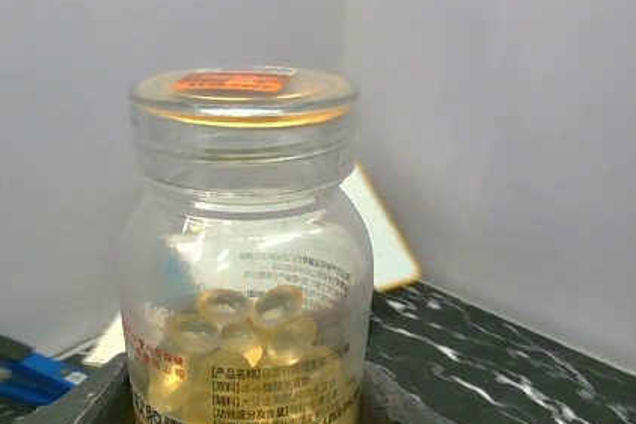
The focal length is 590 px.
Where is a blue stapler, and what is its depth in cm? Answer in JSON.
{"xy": [26, 376], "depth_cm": 61.5}
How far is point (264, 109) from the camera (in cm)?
8.6
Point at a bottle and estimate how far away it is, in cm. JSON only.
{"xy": [246, 252], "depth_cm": 9.5}
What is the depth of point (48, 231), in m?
0.667
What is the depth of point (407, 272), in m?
0.783
